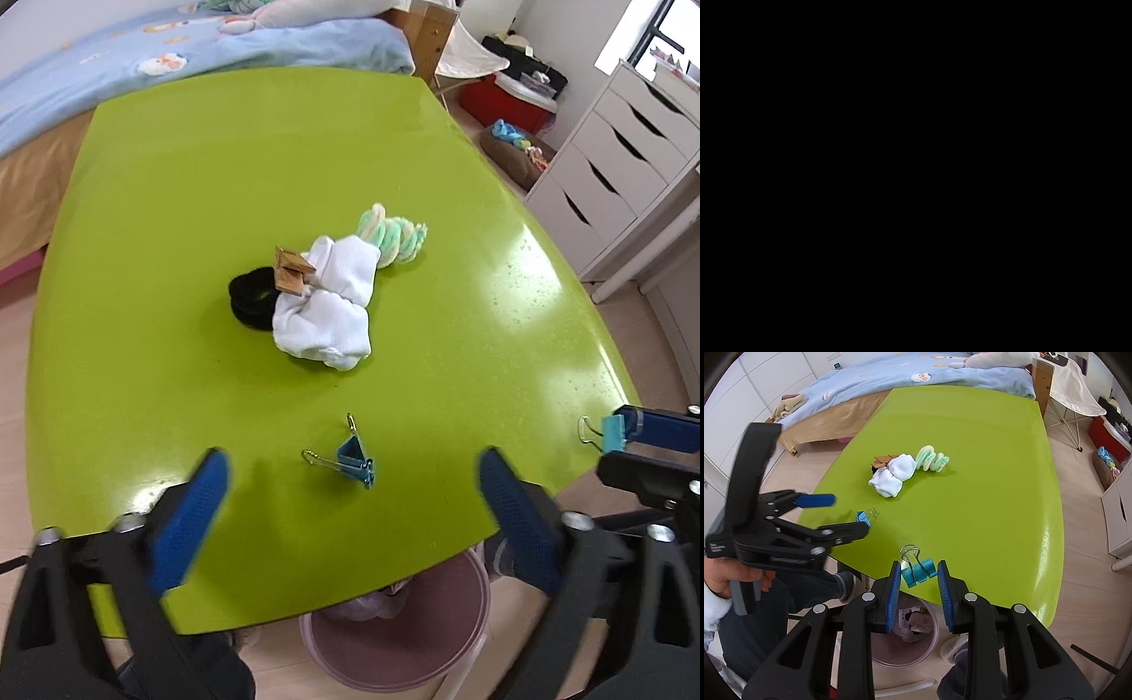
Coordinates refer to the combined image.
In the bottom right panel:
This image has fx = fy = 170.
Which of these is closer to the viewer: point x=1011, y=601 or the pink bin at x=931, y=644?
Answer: Point x=1011, y=601.
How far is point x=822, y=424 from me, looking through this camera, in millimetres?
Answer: 734 millimetres.
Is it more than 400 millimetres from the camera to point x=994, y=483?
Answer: No.
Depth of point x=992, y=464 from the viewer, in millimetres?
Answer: 228 millimetres.
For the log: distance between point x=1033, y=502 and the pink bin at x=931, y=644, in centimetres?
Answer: 32.8 centimetres.
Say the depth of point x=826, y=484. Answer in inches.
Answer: 11.1 inches.
